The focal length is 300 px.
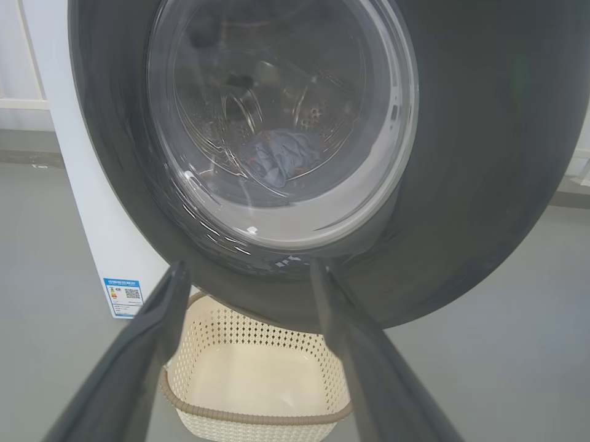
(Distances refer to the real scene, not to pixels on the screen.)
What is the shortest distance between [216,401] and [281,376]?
0.407 ft

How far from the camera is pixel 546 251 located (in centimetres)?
109.4

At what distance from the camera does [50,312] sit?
0.577 metres

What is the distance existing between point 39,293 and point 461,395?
0.895 meters

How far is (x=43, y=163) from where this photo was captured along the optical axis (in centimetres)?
101.9

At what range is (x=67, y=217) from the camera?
824 millimetres

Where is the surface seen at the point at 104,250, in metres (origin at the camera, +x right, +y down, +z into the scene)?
(-0.329, 0.052, 0.484)

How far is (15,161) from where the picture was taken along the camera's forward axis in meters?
1.007

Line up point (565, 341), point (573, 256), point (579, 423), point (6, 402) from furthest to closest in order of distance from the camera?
point (573, 256) > point (565, 341) > point (579, 423) > point (6, 402)

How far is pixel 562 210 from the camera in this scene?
1.432m

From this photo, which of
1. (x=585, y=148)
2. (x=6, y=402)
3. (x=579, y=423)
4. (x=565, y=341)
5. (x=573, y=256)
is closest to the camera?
(x=6, y=402)

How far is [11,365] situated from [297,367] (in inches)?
20.83

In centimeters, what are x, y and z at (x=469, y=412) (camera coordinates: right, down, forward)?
(30.6, 33.7, 55.2)

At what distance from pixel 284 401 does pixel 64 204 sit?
2.886 feet

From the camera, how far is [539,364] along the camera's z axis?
0.668 meters

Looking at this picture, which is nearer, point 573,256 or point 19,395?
point 19,395

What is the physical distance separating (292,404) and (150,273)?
339mm

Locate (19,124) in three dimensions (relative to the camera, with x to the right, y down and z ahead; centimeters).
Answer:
(-112.7, -39.6, 106.9)

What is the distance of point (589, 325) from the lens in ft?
2.604

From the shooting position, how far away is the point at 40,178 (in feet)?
3.210

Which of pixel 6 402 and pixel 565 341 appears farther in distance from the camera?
pixel 565 341

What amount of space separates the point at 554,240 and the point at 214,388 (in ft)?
4.198
